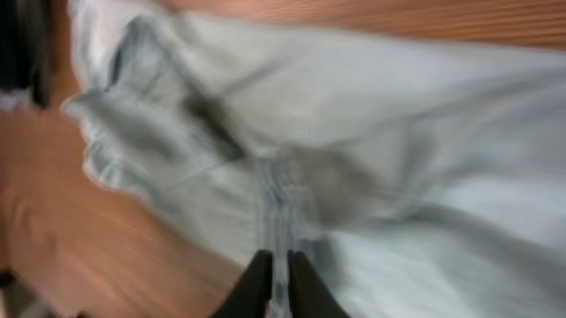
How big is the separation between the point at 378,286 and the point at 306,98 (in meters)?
0.12

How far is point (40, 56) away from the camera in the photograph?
367 millimetres

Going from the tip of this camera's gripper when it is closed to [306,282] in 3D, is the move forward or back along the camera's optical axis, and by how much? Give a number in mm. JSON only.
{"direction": "back", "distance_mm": 27}

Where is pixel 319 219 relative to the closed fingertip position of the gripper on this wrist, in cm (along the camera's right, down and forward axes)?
(2.6, 0.5, 9.1)

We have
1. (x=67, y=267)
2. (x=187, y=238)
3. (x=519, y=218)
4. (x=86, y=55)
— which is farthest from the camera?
(x=67, y=267)

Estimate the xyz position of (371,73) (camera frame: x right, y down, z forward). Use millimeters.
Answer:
(50, -46, 156)

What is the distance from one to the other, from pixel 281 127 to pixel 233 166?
0.05 metres

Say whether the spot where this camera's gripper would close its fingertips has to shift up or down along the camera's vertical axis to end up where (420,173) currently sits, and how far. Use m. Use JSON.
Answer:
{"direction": "up", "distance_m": 0.027}

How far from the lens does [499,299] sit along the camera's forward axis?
0.14 meters

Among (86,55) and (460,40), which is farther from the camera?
(86,55)

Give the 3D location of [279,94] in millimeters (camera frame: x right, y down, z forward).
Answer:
(0, -42, 190)

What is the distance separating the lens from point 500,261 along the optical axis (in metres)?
0.13

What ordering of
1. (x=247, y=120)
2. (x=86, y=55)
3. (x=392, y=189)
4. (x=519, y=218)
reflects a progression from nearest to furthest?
(x=519, y=218)
(x=392, y=189)
(x=247, y=120)
(x=86, y=55)

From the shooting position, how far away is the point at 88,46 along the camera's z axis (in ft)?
0.98

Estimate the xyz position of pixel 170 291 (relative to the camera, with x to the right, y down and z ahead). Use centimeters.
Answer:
(-11.7, 14.2, 30.3)

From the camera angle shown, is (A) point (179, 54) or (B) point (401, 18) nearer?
(B) point (401, 18)

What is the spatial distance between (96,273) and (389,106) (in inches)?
17.72

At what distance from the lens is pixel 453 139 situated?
5.46 inches

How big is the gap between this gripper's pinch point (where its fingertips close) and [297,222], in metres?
0.10

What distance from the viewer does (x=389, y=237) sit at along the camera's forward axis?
0.16 meters

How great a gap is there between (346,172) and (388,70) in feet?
0.20

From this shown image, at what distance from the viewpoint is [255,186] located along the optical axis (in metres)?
0.21

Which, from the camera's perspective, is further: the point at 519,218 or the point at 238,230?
the point at 238,230

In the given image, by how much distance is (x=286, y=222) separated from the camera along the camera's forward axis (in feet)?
0.65

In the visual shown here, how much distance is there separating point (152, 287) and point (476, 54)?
36.2 cm

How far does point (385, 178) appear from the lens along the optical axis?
0.523 ft

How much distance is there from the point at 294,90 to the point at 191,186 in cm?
12.3
